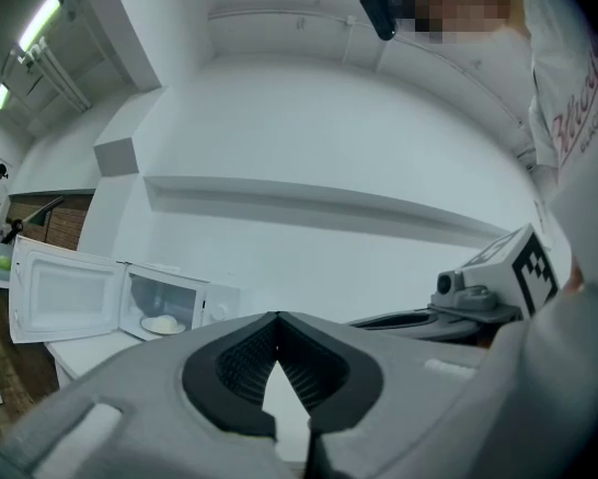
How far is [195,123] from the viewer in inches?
30.76

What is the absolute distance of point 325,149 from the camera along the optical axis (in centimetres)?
81.8

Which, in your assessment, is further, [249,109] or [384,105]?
[384,105]

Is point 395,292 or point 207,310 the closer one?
point 207,310

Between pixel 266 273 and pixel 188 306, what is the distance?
382 mm

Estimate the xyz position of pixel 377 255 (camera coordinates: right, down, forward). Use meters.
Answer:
(0.435, 0.093, 0.885)

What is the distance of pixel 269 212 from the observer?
86.8 centimetres

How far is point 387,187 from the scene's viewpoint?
31.78 inches

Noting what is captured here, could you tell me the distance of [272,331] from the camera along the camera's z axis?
9.4 centimetres

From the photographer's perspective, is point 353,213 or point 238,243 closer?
point 238,243

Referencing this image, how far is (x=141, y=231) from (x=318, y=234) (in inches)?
39.88

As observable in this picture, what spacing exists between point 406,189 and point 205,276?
117.7 cm

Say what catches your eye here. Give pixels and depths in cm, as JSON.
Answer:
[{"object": "plate", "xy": [163, 326], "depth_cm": 40.4}]

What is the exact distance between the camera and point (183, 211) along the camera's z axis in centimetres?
80.8

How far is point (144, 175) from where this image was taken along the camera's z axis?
0.659 m

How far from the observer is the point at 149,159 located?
2.217ft

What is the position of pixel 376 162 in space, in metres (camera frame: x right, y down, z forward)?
(0.442, -0.424, 0.843)

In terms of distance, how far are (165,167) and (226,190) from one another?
1.231ft
